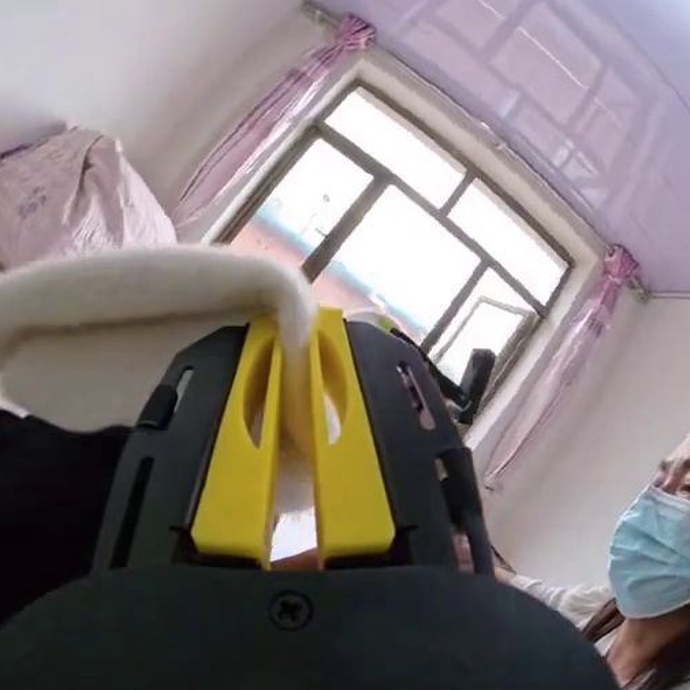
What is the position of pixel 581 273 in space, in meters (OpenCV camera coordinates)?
(1.487, -0.415, 2.136)

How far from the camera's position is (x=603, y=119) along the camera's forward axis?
1383 mm

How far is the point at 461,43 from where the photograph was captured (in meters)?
1.452

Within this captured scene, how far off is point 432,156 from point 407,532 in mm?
2365

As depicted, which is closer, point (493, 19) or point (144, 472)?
point (144, 472)

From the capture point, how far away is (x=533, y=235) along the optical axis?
2.186 m

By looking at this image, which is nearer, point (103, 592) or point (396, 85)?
point (103, 592)

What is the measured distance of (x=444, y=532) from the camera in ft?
0.222

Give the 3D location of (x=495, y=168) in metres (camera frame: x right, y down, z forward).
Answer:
(0.908, -1.017, 2.034)

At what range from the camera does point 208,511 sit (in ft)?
0.216

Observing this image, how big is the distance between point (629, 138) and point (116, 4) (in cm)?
217.1

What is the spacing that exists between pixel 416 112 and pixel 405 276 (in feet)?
3.193

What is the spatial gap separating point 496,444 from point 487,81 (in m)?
1.998

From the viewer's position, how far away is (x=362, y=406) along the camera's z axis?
8.9cm

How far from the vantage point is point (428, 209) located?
2.112m

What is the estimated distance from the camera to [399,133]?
2036mm

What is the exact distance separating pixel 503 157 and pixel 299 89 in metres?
1.195

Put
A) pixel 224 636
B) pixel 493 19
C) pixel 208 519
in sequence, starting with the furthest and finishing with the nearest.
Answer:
pixel 493 19, pixel 208 519, pixel 224 636

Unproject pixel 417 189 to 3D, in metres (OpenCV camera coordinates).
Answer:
(0.431, -0.891, 2.092)

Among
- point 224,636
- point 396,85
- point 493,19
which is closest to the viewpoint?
point 224,636

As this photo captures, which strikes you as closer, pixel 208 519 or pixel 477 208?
pixel 208 519

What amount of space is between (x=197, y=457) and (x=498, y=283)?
239.8cm

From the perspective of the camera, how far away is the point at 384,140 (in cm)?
203.1
